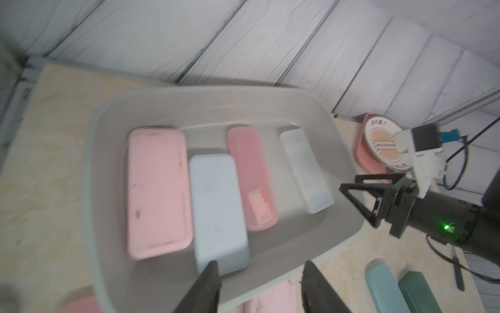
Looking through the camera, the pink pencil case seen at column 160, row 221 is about 273 mm away.
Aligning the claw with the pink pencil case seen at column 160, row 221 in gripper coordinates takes 147 mm to the left and 111 mm down.
